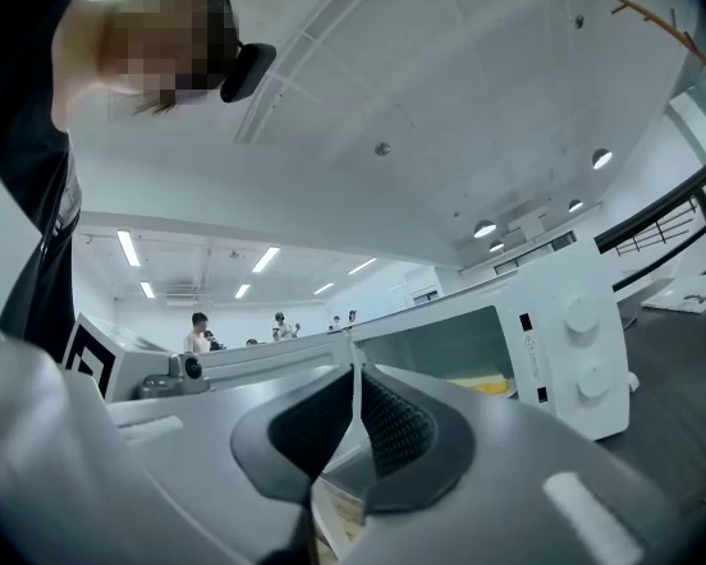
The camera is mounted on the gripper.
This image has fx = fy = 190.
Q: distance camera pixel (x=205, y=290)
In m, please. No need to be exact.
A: 4.7
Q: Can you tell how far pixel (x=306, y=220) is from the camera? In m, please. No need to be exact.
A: 2.2
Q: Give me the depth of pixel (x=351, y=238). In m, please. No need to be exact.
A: 2.7
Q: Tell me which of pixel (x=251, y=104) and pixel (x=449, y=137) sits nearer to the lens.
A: pixel (x=251, y=104)
